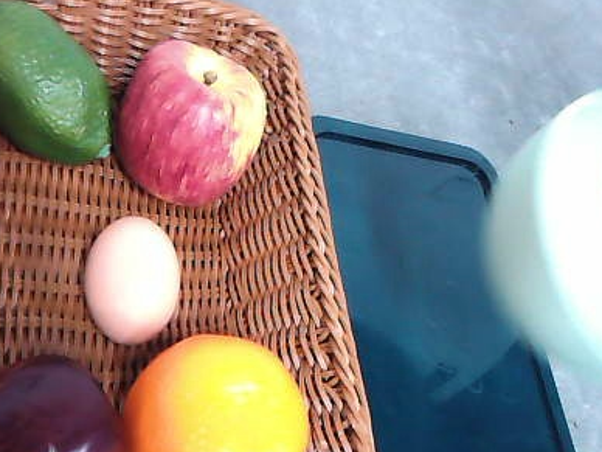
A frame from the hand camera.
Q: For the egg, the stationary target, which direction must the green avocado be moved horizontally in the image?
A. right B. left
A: A
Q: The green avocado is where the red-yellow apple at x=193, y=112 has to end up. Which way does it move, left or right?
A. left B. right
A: A
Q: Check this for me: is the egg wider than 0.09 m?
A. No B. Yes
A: A
